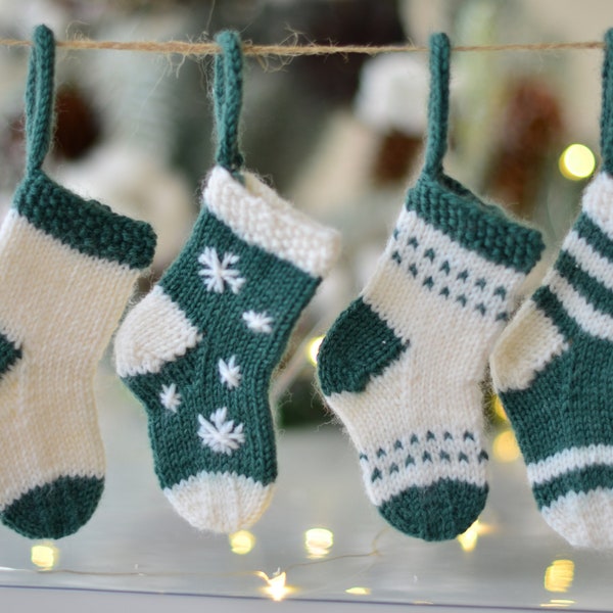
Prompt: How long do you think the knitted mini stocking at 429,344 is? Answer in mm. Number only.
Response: 164

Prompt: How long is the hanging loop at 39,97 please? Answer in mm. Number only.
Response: 46

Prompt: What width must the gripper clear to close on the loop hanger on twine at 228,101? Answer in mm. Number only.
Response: 9

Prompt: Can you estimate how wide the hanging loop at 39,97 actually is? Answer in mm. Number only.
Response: 9

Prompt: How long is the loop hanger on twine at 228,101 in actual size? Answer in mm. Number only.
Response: 47

